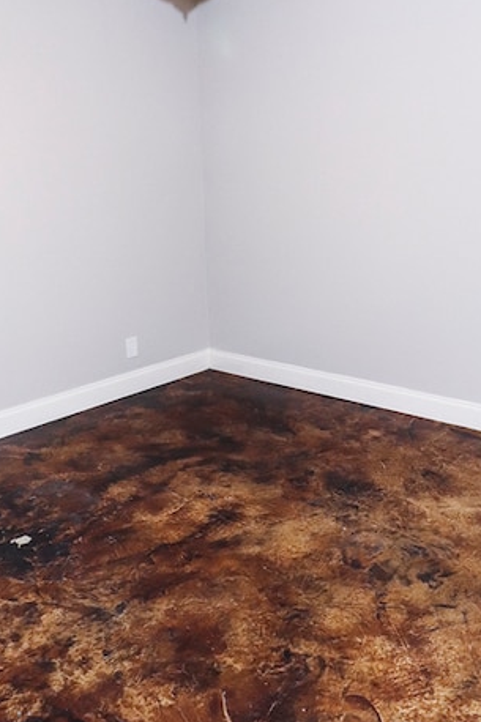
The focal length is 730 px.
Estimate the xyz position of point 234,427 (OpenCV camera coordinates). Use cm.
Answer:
(-3, 36, 422)

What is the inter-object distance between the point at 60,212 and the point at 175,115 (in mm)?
1079

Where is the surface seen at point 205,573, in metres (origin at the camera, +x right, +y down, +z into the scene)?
(-0.12, 0.77, 2.85)

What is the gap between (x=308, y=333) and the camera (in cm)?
467

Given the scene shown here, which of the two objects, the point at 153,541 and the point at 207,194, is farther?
the point at 207,194

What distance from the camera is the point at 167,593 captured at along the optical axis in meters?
2.73

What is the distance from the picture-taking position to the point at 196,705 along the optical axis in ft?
7.22

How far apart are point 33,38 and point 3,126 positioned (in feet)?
1.71

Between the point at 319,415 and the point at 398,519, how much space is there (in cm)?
126

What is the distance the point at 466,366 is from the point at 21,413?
8.16 ft

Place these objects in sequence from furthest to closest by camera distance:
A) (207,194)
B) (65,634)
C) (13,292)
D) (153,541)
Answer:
(207,194)
(13,292)
(153,541)
(65,634)

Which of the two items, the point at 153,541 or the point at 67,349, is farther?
the point at 67,349

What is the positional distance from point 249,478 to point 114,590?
1.00m

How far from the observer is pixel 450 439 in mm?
3901

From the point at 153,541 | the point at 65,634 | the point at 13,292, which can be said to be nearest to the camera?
the point at 65,634

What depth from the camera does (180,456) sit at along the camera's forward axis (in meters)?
3.89

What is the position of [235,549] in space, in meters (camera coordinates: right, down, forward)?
(-0.01, 0.72, 2.99)

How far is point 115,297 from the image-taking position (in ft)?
15.1

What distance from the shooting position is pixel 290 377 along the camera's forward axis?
4.83m

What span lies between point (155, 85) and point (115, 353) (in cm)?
172

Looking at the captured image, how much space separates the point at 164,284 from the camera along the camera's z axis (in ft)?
16.0

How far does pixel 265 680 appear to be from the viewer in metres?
2.28

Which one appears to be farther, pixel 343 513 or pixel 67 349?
pixel 67 349
